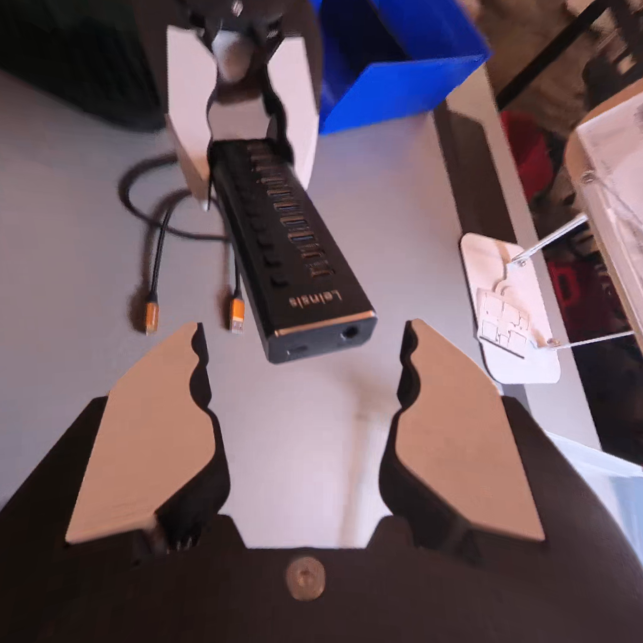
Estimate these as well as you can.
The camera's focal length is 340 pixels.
Q: Roughly how far is the spot at pixel (262,472) from the spot at pixel (538,112) in the actual scene?
A: 3.57 m.
Q: How far from the camera would you say the spot at pixel (564,334) is?
A: 0.57 m.
Q: Work out how far the spot at pixel (588,10) is from the spot at pixel (586,46).
A: 2.97 m.
Q: Measure how far the spot at pixel (564,334) and the spot at pixel (118,229) are from each other.
A: 0.65 m.
Q: Along the viewing direction, how far away is the spot at pixel (262,472)?
A: 0.28 m.
